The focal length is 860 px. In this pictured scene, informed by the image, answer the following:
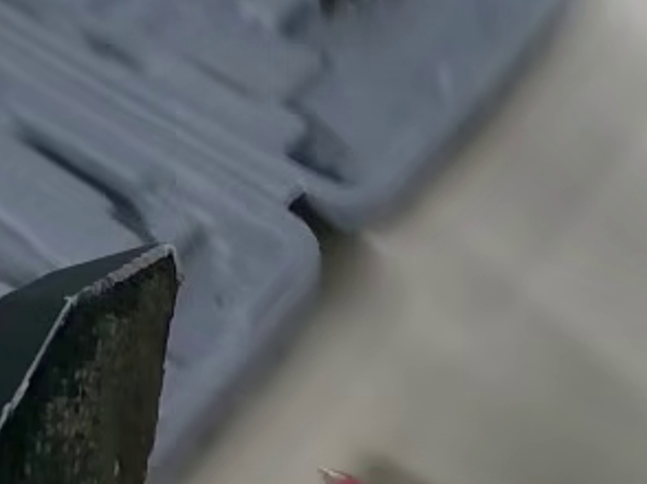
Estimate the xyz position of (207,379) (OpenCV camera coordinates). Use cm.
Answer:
(-2.5, 3.0, 19.1)

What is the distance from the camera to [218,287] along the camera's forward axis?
0.21 m

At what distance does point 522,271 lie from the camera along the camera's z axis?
23.0 centimetres

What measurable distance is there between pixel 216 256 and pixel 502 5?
0.13 meters

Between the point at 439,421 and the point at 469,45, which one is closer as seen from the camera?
the point at 439,421

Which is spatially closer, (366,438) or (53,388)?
(53,388)

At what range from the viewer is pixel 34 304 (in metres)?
0.07

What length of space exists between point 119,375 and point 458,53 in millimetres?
212

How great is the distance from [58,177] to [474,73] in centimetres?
12.3

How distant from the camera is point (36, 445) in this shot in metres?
0.07

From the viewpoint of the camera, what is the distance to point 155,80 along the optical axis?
0.891 ft

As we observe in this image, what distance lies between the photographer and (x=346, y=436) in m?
0.20

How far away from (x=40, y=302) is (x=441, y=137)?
177 millimetres

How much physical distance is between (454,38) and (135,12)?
10.7 centimetres

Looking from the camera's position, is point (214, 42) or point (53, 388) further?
point (214, 42)

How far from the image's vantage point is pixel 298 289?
20.6cm

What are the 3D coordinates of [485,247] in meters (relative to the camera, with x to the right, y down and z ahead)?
(0.045, 0.002, 0.236)

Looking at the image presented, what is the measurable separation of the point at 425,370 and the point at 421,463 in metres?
0.03

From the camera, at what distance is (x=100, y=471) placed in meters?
0.08

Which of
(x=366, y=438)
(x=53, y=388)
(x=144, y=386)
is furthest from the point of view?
(x=366, y=438)

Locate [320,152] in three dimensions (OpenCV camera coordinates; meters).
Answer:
(-0.001, -0.027, 0.258)

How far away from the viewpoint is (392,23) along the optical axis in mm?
281

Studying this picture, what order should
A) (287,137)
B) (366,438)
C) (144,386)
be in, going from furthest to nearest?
(287,137) → (366,438) → (144,386)
